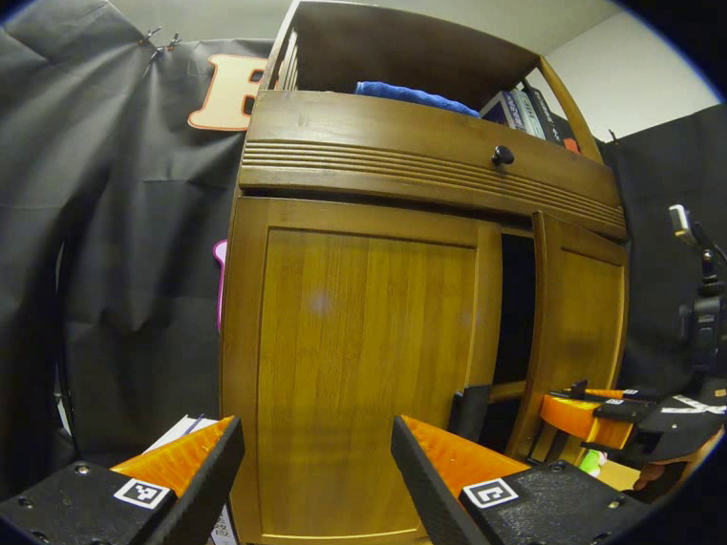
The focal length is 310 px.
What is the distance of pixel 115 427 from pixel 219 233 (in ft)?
1.775

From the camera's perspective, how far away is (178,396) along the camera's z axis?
1.708ft

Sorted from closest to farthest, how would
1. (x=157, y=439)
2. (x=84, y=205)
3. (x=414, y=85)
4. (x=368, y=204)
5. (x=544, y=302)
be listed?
(x=544, y=302) < (x=368, y=204) < (x=84, y=205) < (x=157, y=439) < (x=414, y=85)

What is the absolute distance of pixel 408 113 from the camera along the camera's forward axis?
302 millimetres

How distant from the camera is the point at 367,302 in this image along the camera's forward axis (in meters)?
0.265

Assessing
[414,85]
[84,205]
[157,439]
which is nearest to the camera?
[84,205]

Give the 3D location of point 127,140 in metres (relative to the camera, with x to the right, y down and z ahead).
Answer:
(-0.498, -0.340, 0.458)

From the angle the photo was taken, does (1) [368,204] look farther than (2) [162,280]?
No

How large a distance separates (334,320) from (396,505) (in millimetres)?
271

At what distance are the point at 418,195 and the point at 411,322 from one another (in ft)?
0.441

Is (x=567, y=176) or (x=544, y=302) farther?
(x=567, y=176)

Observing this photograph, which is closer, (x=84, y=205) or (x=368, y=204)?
(x=368, y=204)

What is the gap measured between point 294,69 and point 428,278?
0.618m

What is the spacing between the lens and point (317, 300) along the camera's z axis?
256 millimetres

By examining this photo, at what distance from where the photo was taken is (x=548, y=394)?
8.57 inches

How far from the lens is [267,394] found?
23.9 centimetres

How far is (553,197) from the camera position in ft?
1.051

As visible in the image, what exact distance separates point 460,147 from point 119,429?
0.818 m

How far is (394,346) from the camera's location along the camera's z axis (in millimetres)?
267

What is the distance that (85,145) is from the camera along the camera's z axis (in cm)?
34.7

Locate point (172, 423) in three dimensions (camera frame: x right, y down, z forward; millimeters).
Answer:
(-415, 389, 505)

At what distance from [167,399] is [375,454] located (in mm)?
518

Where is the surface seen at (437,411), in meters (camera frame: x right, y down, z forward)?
(0.079, 0.156, 0.271)
